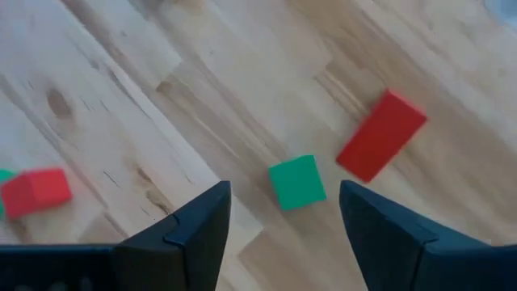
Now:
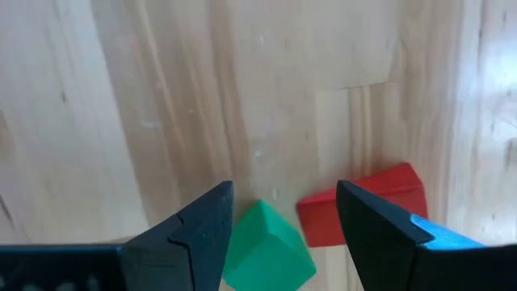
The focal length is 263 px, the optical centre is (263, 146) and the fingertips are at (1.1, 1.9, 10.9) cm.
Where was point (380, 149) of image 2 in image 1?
[362, 93]
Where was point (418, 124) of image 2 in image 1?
[374, 63]
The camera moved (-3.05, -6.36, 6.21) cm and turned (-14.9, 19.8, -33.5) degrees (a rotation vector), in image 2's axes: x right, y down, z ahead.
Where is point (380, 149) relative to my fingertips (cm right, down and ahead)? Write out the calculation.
Same point in image 1: (362, 93)
Lens distortion: small
Without the rotation = (362, 93) rotated by (14.9, -19.8, 33.5) degrees = (306, 66)
Disparity in y = 66 - 149 = -83 px
Pixels from centre = 66 - 146 = -80 px
Depth = (focal length · move down - pixels from centre · move ahead) / disparity = (263 · (-6.36) - (-80) · 6.21) / (-83) = (-1672.68 - (-496.8)) / (-83) = -1175.88 / (-83) = 14.2 cm
Right of the camera = (x - centre x) · depth / focal length = (380 - 263) · 14.2 / 263 = 6.3 cm
Down from the camera = (y - centre y) · depth / focal length = (149 - 146) · 14.2 / 263 = 0.2 cm
From the fingertips = (right, down, depth) - fingertips = (6.3, 0.2, 14.2) - (1.1, 1.9, 10.9) = (5.2, -1.7, 3.3) cm
If I closed now, would that point be between the fingertips? no
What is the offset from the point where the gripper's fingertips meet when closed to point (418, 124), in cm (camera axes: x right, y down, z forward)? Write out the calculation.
Same point in image 1: (374, 63)
Lens distortion: small
Without the rotation = (374, 63) rotated by (14.9, -19.8, 33.5) degrees = (331, 49)
Disparity in x = 331 - 418 = -87 px
Pixels from centre = 331 - 263 = 68 px
Depth = (focal length · move right - pixels from centre · move ahead) / disparity = (263 · (-3.05) - 68 · 6.21) / (-87) = (-802.15 - 422.28) / (-87) = -1224.43 / (-87) = 14.1 cm
Right of the camera = (x - centre x) · depth / focal length = (418 - 263) · 14.1 / 263 = 8.3 cm
Down from the camera = (y - centre y) · depth / focal length = (124 - 146) · 14.1 / 263 = -1.2 cm
From the fingertips = (right, down, depth) - fingertips = (8.3, -1.2, 14.1) - (1.1, 1.9, 10.9) = (7.2, -3.1, 3.2) cm
If I closed now, would that point be between the fingertips? no
